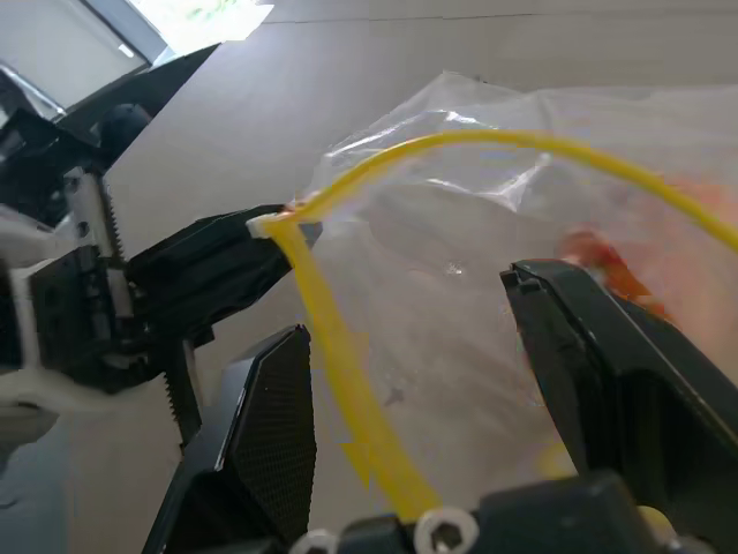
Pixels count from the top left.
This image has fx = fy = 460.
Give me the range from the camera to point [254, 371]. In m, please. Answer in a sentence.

It's 0.078 m away.

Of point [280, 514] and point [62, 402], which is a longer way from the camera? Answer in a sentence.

Point [62, 402] lies farther out.

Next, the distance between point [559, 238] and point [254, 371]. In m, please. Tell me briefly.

Roughly 0.161 m.

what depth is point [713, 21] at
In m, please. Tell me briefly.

Maybe 0.236 m.

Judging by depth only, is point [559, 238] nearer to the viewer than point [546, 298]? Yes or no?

no

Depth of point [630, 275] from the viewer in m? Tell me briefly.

Somewhere near 0.177 m.

